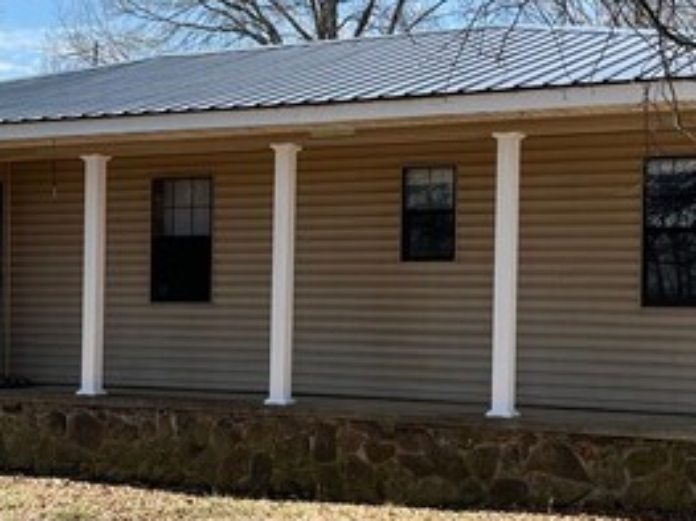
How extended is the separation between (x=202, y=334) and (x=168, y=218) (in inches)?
44.7

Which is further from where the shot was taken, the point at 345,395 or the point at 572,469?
the point at 345,395

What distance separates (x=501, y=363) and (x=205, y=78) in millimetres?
4422

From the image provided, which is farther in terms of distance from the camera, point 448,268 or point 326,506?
point 448,268

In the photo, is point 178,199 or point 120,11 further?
point 120,11

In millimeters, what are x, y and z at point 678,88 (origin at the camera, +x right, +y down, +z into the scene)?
(2011, -1047, 8147)

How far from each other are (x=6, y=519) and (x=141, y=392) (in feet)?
9.79

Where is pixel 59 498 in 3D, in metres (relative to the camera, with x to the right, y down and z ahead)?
(-2.02, 1.67, 8.99)

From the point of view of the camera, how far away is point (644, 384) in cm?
1001

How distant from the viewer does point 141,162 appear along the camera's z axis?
39.0 ft

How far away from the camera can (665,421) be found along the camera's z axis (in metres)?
9.06

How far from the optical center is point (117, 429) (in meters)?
10.2

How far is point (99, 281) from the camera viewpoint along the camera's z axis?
35.3 ft

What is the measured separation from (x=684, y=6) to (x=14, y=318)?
9269mm

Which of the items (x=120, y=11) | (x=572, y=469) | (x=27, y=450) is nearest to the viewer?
(x=572, y=469)

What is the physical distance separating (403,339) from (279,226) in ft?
5.30

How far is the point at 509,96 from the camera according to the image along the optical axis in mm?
8647

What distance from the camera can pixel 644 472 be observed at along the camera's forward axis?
8.62 metres

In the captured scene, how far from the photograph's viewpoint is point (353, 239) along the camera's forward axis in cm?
1112

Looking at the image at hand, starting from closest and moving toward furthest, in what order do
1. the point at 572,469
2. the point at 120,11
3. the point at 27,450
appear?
the point at 572,469, the point at 27,450, the point at 120,11

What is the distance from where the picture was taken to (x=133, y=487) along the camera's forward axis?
9650mm

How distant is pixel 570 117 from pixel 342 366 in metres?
3.28

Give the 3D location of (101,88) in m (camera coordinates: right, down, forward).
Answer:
(-2.36, -1.65, 12.42)
